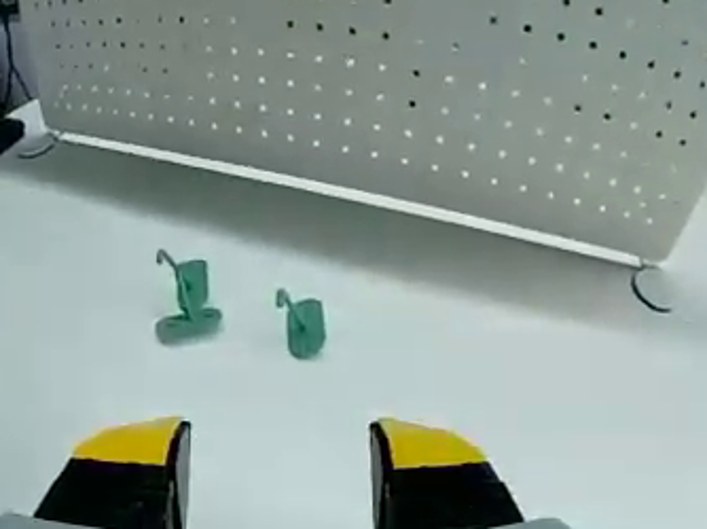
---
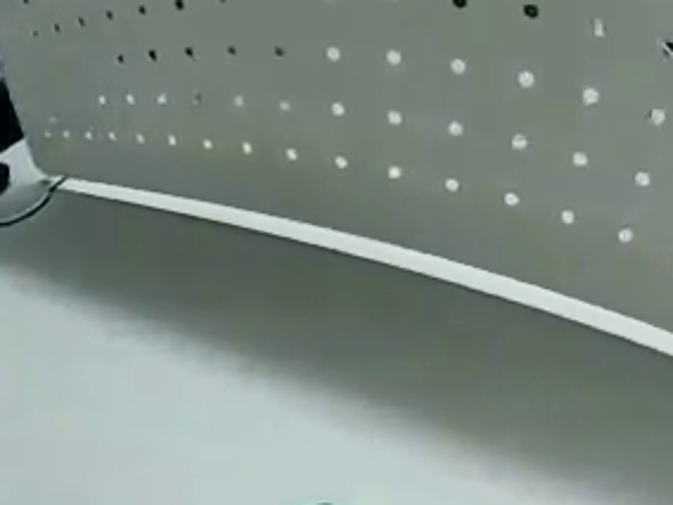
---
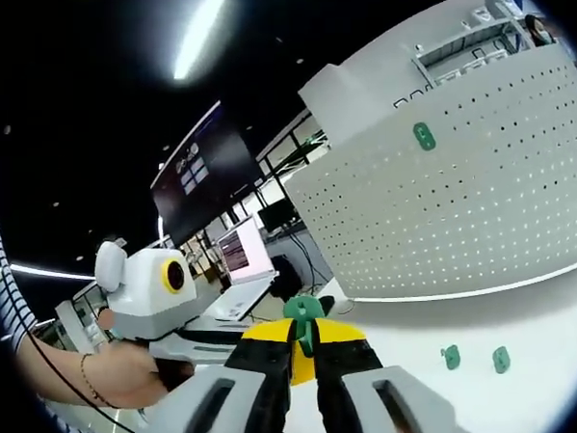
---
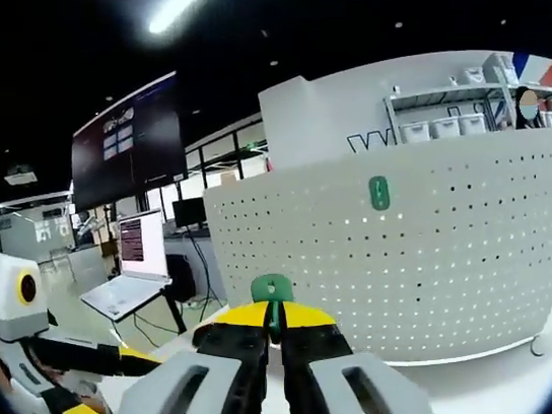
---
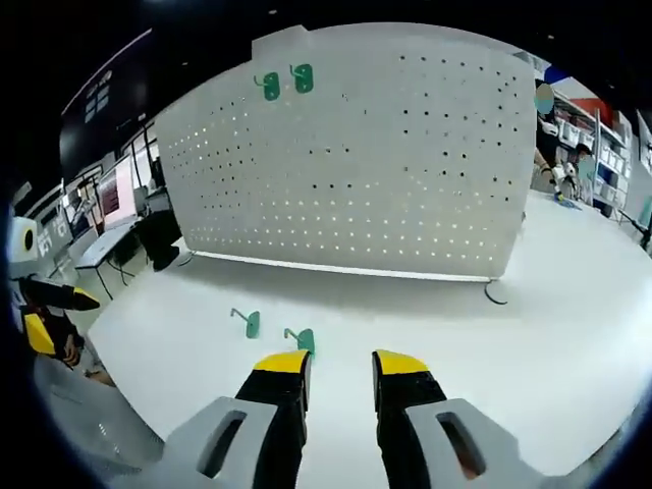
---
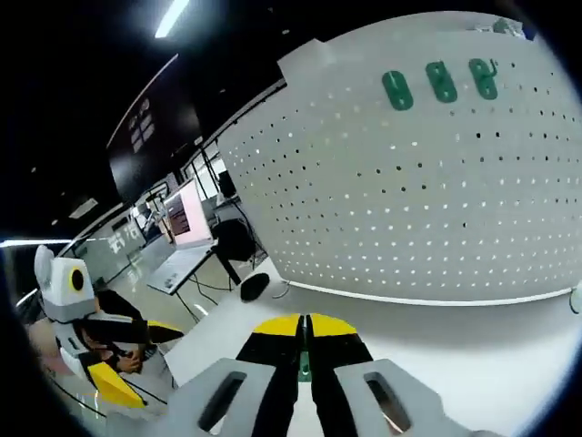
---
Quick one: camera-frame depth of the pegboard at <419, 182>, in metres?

0.186 m

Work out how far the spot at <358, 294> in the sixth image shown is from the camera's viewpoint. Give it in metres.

0.351 m

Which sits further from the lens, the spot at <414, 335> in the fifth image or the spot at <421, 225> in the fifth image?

the spot at <421, 225> in the fifth image

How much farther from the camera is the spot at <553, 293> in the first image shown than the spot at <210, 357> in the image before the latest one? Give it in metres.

0.104 m

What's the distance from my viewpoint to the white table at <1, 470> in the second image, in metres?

0.155 m

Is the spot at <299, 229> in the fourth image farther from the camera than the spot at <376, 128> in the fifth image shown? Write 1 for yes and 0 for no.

1

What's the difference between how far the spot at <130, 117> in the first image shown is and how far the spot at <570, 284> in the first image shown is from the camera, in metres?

0.064 m

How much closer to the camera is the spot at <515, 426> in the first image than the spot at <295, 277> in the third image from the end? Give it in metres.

0.102 m

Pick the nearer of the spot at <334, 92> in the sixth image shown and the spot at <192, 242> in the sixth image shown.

the spot at <334, 92> in the sixth image shown

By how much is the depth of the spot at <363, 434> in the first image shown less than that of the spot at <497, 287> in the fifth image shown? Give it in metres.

0.057 m

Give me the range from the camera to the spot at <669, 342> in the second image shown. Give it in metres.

0.198 m

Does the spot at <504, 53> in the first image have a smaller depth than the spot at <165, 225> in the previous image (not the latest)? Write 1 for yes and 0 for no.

1

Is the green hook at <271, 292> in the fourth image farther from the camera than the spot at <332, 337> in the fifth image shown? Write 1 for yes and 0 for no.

0

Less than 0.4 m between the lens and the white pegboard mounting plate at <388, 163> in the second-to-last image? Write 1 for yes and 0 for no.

1

